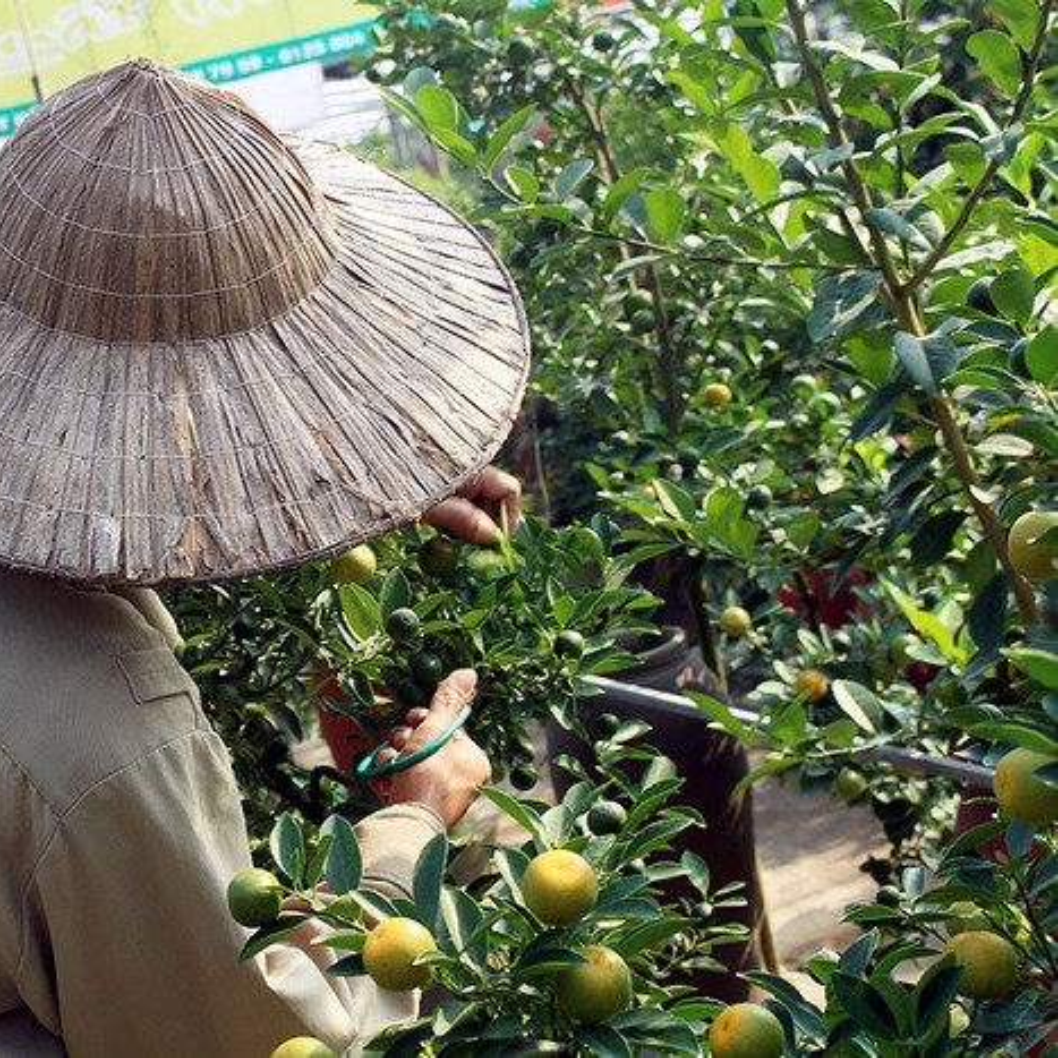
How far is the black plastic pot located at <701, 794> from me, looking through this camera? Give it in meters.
2.577 m from the camera.
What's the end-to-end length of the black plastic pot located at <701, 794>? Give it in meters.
Approximately 0.382 m.
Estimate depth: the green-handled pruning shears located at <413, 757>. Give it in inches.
Depth: 69.9 in.
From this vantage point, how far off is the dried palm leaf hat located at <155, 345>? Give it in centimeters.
Looks like 161.7 cm.
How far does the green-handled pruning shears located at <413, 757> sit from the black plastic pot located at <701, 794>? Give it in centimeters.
Estimated: 88.0 cm.
